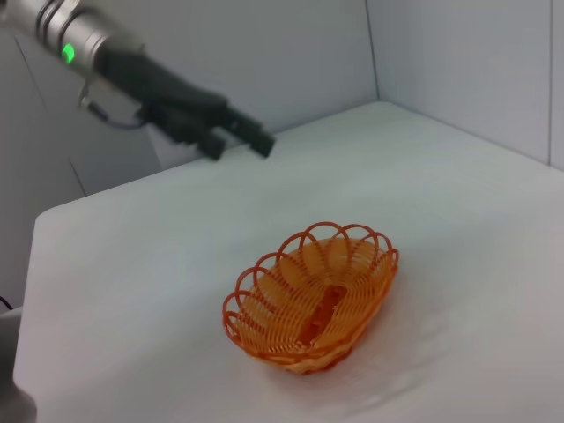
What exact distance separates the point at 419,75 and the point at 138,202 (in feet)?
1.473

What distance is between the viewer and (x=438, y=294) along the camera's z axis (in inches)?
17.80

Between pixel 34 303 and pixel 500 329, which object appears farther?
pixel 34 303

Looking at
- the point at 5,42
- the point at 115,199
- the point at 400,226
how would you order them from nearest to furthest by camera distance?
the point at 400,226, the point at 115,199, the point at 5,42

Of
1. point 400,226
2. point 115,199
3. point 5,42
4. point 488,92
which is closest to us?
point 400,226

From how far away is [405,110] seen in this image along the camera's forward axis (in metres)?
0.857

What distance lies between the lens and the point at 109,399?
42.9 cm

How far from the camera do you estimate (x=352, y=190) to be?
653 mm

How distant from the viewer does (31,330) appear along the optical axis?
539 millimetres

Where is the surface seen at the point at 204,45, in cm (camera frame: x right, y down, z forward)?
(-12.7, -25.3, 81.2)

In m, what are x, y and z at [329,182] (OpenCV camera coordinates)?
(0.053, -0.039, 0.687)

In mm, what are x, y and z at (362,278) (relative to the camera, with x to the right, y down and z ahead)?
(66, 58, 472)

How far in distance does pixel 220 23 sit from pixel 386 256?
0.502 m

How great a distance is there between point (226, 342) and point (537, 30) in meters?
0.439

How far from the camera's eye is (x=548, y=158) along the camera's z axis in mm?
599

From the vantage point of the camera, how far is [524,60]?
582mm

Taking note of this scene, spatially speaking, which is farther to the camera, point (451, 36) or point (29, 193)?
point (29, 193)

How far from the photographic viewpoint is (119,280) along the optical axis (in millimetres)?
588

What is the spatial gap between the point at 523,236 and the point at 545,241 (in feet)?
0.064

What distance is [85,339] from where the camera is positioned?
1.658 feet

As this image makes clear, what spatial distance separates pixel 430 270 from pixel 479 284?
1.80 inches

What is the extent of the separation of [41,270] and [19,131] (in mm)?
541

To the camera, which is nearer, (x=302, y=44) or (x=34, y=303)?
(x=34, y=303)
